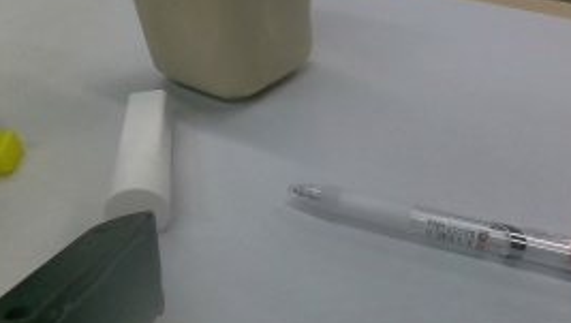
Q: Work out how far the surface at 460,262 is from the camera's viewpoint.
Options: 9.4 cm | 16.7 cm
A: 16.7 cm
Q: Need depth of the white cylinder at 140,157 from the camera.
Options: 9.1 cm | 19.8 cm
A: 19.8 cm
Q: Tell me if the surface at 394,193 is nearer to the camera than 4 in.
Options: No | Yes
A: No
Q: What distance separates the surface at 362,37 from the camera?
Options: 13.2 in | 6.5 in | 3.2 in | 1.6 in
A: 13.2 in
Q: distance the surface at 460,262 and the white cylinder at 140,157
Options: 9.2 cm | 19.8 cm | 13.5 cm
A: 13.5 cm
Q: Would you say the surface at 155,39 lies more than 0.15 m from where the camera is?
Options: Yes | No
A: Yes
